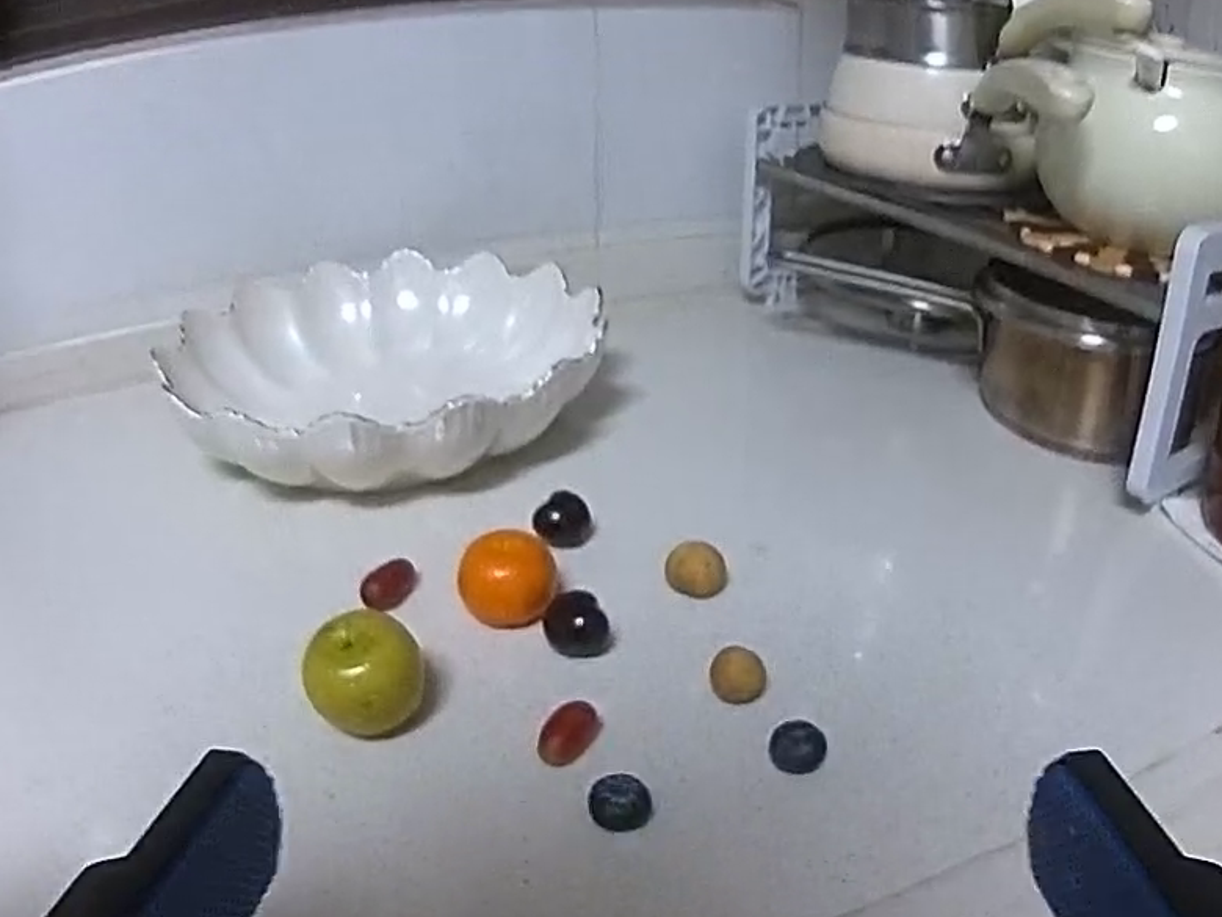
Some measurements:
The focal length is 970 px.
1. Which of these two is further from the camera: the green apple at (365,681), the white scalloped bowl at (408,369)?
The white scalloped bowl
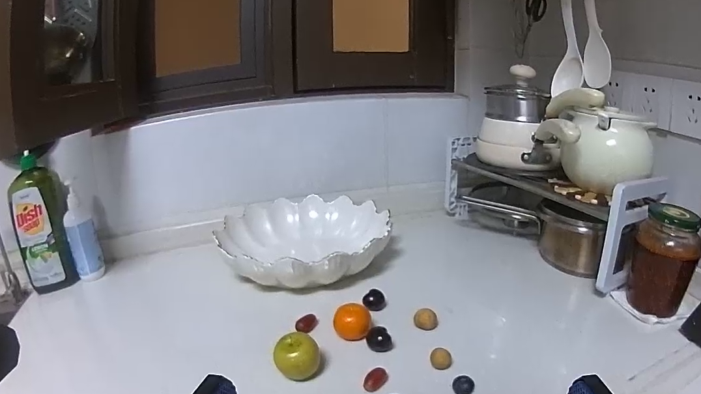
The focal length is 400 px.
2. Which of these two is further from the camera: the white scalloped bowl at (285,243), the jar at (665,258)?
The white scalloped bowl
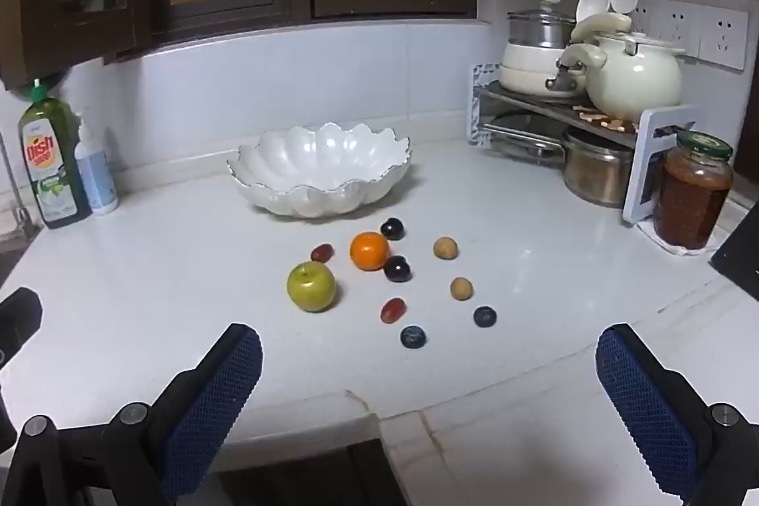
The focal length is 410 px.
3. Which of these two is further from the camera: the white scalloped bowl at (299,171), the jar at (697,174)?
The white scalloped bowl
